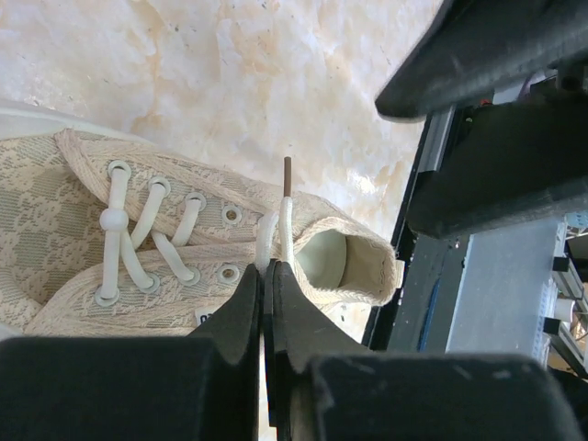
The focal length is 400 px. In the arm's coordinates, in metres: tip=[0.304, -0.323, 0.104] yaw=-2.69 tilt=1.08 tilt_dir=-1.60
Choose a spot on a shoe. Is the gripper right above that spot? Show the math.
Shoe: pixel (40, 197)
Going straight down, the gripper lands at: (238, 268)
Gap right in the picture ≈ -0.069 m
Gap up in the picture ≈ 0.027 m
Picture right, in the arm's axes = (cos(yaw), sin(yaw)) = (cos(-2.69), sin(-2.69)) = (-0.900, -0.436)
Picture up, in the arm's axes = (-sin(yaw), cos(yaw)) = (0.436, -0.900)
Move = gap right × picture right + gap up × picture up = -0.069 × (-0.900, -0.436) + 0.027 × (0.436, -0.900) = (0.074, 0.006) m
Target = tip + move = (0.304, -0.323) + (0.074, 0.006) = (0.378, -0.317) m
Distance to move = √(0.074² + 0.006²) = 0.074 m
Lined up (within 0.02 m)? 0.074 ≥ 0.02, so no
